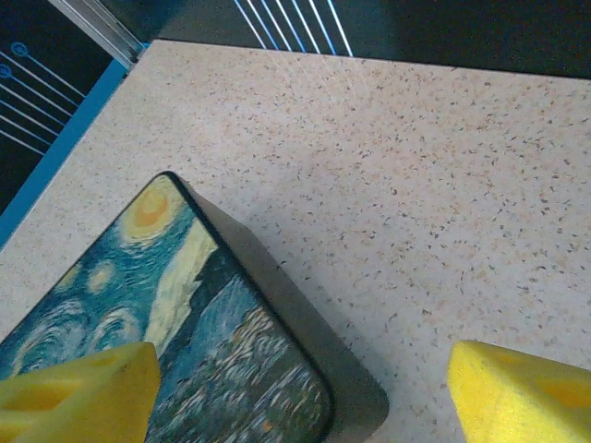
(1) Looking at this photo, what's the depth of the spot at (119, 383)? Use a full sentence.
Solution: Judging by eye, the spot at (119, 383) is 76 millimeters from the camera.
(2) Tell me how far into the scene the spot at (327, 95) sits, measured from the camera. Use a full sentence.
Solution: The distance from the camera to the spot at (327, 95) is 306 millimeters.
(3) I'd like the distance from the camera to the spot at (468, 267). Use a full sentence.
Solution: The image puts the spot at (468, 267) at a depth of 200 millimeters.
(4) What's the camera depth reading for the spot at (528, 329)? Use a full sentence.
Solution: The spot at (528, 329) sits 176 millimeters from the camera.
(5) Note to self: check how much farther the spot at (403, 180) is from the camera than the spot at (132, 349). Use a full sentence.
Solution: Along the optical axis, the spot at (403, 180) is offset behind the spot at (132, 349) by 156 millimeters.
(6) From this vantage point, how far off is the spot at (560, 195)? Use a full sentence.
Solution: Judging by eye, the spot at (560, 195) is 193 millimeters from the camera.
